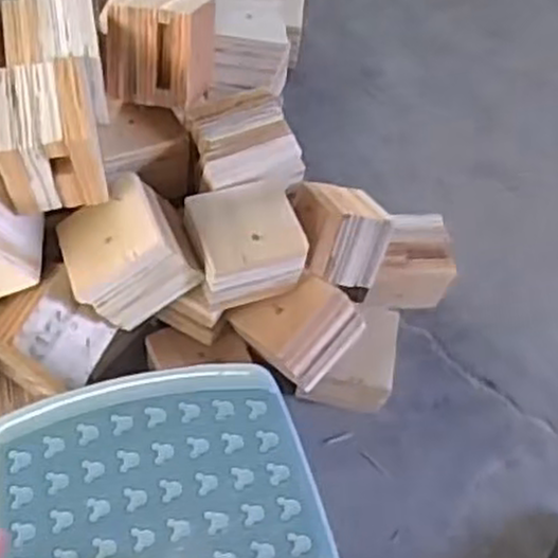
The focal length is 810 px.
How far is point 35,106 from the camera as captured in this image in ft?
2.18

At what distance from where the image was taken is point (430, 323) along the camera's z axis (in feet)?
3.27

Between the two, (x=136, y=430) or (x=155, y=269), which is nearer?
(x=136, y=430)

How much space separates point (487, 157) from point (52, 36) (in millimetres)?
630

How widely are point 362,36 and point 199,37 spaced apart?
51.9 cm

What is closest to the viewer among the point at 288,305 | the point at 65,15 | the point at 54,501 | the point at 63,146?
the point at 54,501

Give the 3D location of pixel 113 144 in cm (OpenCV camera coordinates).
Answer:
(-16.0, -13.0, 77.5)

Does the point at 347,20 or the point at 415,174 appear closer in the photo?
the point at 415,174

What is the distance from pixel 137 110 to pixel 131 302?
0.20 m

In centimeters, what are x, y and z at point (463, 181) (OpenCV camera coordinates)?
(24.3, -12.9, 108.1)

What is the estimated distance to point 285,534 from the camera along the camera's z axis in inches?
21.27

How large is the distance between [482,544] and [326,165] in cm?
48.7

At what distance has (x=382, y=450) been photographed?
2.912ft

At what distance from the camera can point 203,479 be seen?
1.812 feet

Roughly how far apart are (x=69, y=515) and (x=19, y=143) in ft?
0.97

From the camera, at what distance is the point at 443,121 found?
1.14m

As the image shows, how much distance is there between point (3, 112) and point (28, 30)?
103mm

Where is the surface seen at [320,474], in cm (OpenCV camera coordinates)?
(4.4, 21.2, 89.4)

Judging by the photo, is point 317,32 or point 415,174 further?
point 317,32

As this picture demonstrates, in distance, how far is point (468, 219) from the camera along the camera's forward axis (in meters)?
1.05

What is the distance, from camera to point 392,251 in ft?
2.99

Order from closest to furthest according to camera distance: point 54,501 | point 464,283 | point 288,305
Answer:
point 54,501 → point 288,305 → point 464,283

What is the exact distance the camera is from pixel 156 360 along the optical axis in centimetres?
84.2
